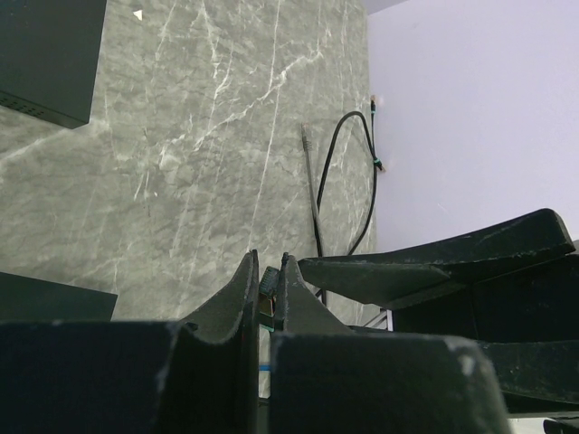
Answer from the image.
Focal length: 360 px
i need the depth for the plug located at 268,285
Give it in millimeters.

108 millimeters

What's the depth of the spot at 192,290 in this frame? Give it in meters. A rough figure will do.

0.35 meters

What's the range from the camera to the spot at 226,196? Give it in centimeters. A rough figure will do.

40 centimeters

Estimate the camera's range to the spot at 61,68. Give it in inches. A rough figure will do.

9 inches

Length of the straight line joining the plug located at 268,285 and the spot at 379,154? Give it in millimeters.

781 millimeters

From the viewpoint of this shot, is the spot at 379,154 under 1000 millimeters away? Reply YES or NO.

YES

